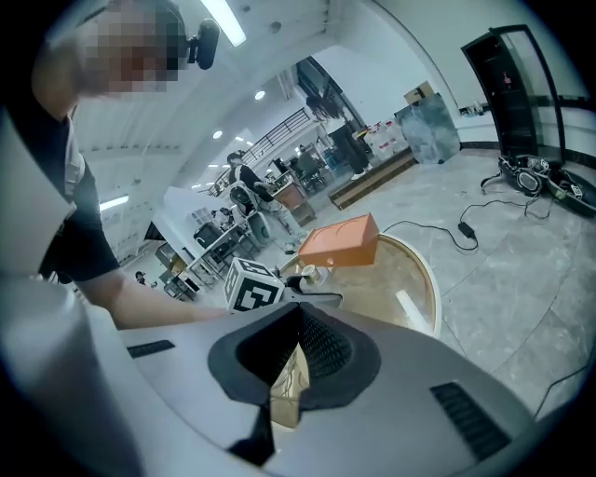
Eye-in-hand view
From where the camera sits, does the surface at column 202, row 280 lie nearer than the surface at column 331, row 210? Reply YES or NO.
NO

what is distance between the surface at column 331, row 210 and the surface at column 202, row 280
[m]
3.42 meters

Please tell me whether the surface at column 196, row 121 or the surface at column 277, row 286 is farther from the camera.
the surface at column 196, row 121

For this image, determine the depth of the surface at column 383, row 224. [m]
1.17 meters

